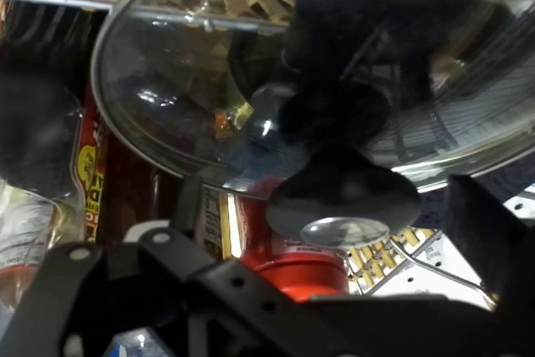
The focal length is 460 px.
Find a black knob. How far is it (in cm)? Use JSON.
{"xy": [343, 192], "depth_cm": 14.9}
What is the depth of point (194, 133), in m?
0.208
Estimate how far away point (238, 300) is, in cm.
8.7
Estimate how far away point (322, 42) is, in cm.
15.9
